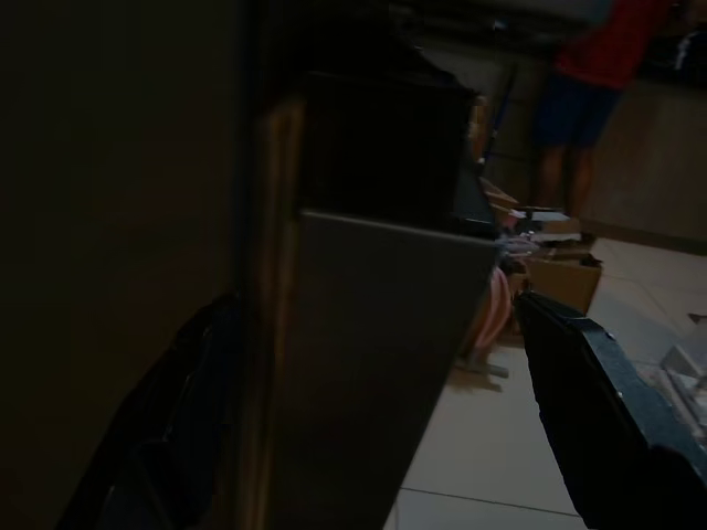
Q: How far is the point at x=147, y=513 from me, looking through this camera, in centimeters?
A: about 6.9 cm
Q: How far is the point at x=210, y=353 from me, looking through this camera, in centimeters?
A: about 8.5 cm
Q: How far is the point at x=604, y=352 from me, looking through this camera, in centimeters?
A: about 7.8 cm
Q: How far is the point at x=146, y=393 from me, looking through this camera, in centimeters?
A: about 7.4 cm
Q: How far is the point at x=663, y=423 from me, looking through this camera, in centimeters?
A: about 6.6 cm
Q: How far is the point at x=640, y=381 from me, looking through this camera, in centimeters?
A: about 7.3 cm
